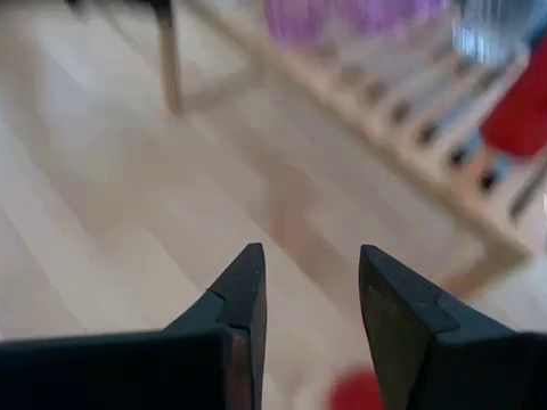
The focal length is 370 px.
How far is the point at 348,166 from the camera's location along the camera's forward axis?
0.469 metres

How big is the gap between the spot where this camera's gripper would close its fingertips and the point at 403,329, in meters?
0.043

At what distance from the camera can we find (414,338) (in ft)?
0.206

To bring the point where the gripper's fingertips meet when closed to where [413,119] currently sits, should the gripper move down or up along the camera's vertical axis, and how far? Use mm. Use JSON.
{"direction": "up", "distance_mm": 83}

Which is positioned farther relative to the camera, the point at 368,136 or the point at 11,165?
the point at 11,165

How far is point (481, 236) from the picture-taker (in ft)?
0.804

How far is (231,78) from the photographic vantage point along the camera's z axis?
0.524 m

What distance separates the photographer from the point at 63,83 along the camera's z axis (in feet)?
1.529

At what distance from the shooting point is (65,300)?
325 mm

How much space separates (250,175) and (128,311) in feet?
0.637

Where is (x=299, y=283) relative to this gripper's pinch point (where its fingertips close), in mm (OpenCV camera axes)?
(12, 59, 260)

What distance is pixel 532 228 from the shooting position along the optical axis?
0.234 m

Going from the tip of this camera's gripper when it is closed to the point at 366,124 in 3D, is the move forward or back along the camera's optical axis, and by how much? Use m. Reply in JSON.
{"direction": "forward", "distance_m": 0.160}

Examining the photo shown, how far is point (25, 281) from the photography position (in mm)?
328

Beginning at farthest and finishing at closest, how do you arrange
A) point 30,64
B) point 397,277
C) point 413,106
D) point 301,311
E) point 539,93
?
1. point 30,64
2. point 301,311
3. point 413,106
4. point 539,93
5. point 397,277

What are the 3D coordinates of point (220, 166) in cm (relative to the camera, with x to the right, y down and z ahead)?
(-6.1, -4.5, 43.5)

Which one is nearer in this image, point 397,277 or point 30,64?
point 397,277

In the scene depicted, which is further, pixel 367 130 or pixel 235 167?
pixel 235 167

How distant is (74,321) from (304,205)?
250mm

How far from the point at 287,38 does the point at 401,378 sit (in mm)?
292

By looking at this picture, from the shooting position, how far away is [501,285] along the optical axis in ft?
1.328

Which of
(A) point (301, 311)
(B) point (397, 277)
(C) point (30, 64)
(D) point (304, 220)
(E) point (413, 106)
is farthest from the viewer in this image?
(C) point (30, 64)

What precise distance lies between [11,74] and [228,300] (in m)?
0.529

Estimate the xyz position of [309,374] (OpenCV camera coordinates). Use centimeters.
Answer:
(3.2, 14.8, 32.3)

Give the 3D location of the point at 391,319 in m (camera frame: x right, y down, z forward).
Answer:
(0.024, 0.023, 0.074)

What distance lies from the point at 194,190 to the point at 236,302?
0.348 meters

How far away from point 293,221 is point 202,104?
20.4 cm
